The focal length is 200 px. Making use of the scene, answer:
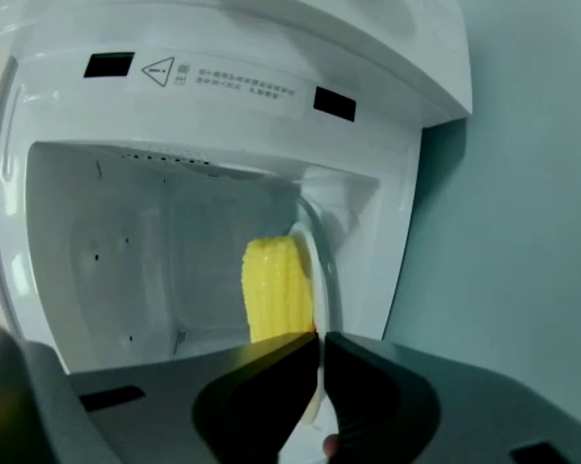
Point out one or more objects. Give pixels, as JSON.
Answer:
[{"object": "microwave", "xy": [232, 25]}]

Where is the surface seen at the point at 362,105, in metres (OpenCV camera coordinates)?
(0.033, -0.061, 0.082)

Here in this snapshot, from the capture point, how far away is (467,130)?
7.7cm

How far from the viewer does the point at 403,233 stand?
108 mm

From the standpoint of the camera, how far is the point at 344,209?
0.117 meters

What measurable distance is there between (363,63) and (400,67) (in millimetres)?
16

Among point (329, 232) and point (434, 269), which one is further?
point (329, 232)

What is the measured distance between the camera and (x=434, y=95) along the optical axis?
67 millimetres

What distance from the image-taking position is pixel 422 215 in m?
0.108

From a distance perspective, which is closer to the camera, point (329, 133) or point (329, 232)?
point (329, 133)

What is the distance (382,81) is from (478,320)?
12.6 cm

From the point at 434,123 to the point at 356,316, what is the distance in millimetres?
130

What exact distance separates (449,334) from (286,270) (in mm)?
102

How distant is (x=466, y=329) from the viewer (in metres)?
0.074

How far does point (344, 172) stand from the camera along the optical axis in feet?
0.311

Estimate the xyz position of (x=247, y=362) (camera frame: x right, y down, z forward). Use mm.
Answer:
(-18, 50, 68)

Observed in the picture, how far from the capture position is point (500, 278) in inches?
2.41
